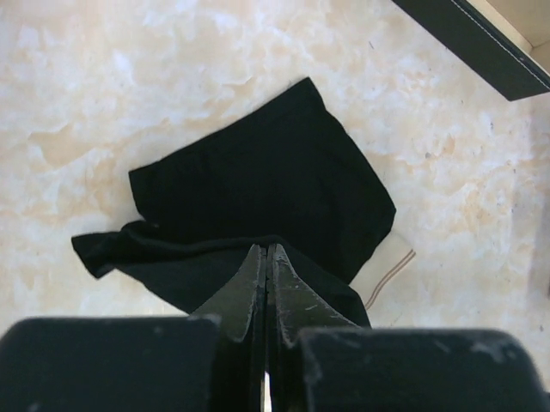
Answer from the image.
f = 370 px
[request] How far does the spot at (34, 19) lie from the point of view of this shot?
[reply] 26.4 cm
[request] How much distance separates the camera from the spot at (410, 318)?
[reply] 37.0 cm
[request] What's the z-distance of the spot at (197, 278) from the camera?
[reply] 29.7 cm
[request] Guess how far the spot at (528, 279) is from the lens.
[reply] 41.2 cm
